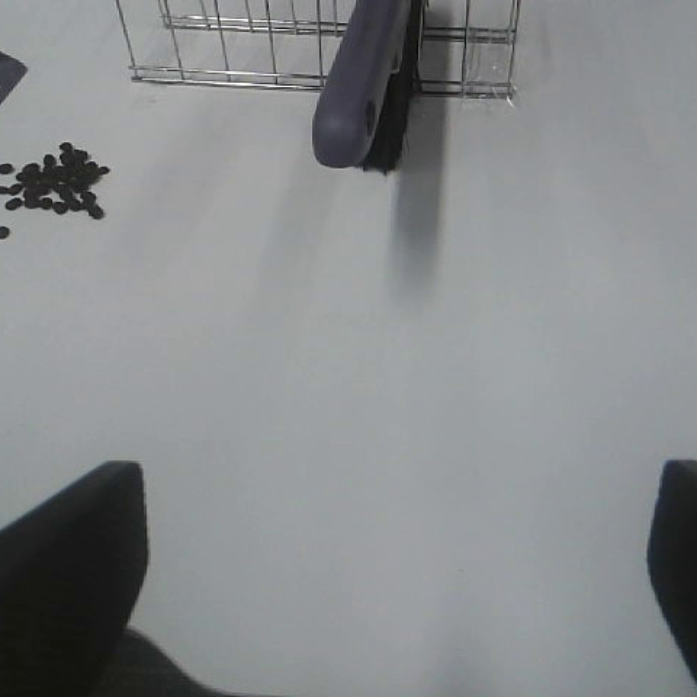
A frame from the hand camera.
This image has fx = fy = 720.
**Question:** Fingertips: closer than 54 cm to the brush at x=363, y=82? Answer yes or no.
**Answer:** Yes

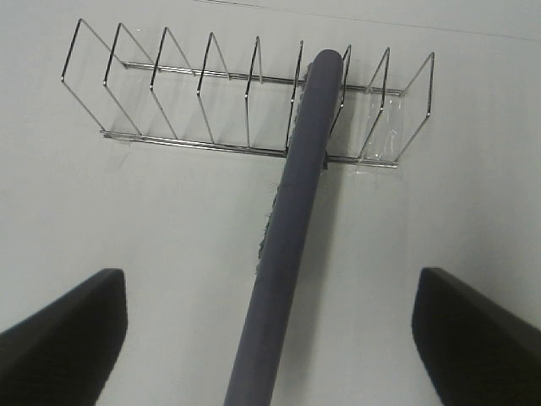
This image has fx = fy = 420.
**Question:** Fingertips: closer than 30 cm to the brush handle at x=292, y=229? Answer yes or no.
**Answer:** Yes

